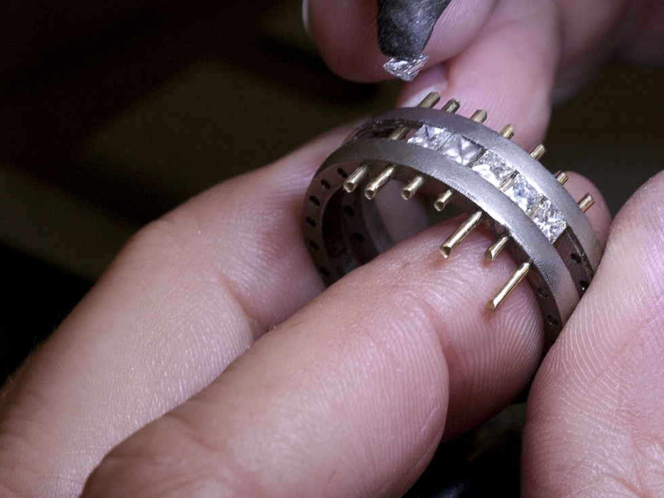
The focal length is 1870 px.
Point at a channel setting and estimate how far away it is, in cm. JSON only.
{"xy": [463, 187], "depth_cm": 13.4}
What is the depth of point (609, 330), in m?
0.14
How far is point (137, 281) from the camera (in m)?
0.15
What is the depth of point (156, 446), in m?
0.12
